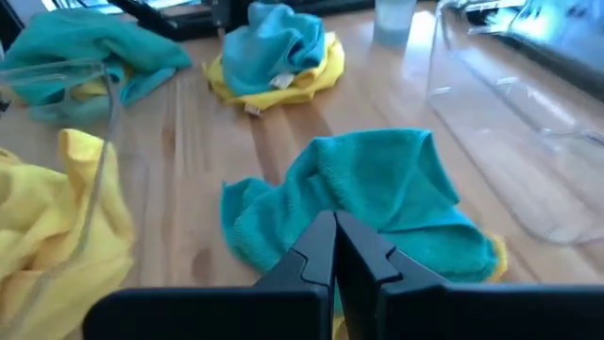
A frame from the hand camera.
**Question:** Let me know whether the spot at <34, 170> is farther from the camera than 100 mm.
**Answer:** yes

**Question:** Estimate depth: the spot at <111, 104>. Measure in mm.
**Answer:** 382

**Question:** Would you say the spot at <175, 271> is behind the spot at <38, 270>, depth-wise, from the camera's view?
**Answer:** yes

